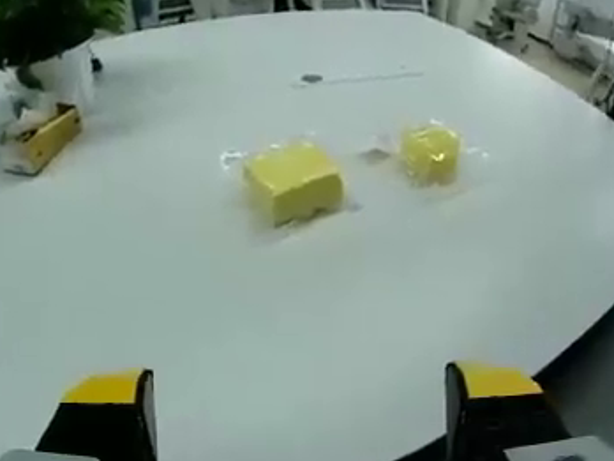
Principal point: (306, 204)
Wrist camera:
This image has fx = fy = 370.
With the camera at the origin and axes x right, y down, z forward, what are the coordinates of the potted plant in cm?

-42.1, -27.0, 40.4

